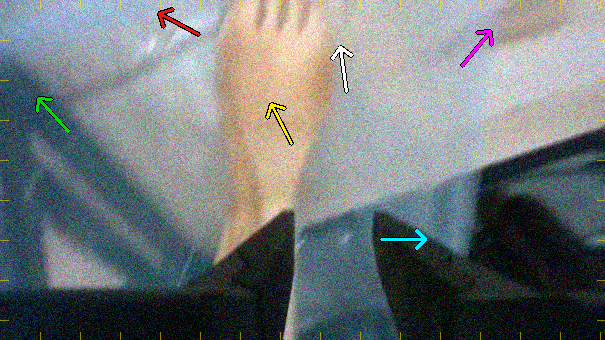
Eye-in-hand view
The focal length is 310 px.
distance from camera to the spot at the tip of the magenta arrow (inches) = 8
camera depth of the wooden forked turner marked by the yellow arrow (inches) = 8
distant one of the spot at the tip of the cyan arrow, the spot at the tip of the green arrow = spot at the tip of the green arrow
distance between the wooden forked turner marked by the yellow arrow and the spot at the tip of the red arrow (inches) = 3
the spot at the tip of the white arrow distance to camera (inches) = 8
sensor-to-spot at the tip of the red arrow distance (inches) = 7
